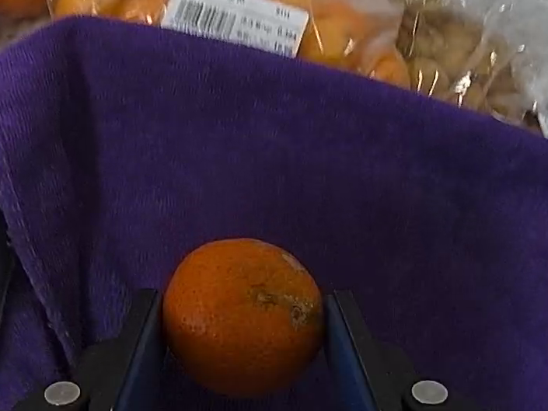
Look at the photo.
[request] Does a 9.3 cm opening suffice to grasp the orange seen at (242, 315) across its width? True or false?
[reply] True
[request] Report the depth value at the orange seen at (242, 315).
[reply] 10.1 cm
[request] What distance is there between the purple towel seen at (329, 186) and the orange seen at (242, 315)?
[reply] 8.7 cm
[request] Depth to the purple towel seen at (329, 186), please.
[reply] 17.7 cm
